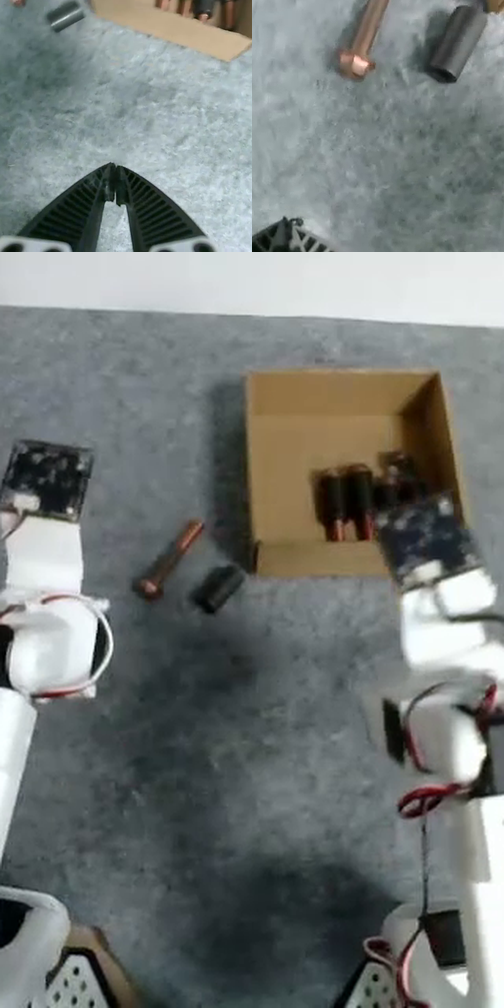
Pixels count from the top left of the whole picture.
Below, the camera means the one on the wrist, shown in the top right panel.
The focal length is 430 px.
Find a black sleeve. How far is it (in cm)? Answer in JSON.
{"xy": [454, 43], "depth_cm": 20.5}
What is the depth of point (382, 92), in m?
0.219
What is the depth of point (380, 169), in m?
0.217
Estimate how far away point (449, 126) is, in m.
0.216
